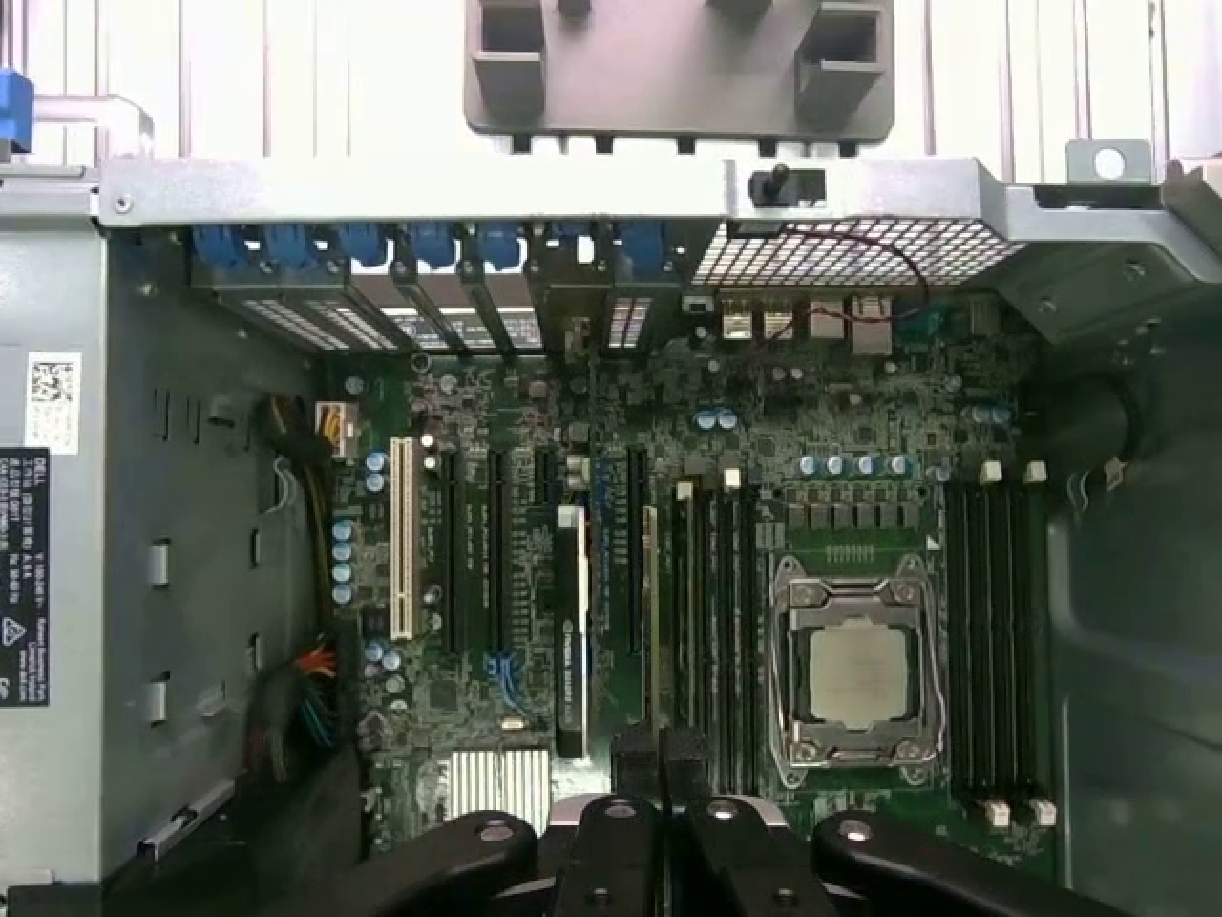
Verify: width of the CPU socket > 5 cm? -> Yes
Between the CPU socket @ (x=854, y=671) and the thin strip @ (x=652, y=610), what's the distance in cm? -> The distance of the CPU socket from the thin strip is about 9.2 cm.
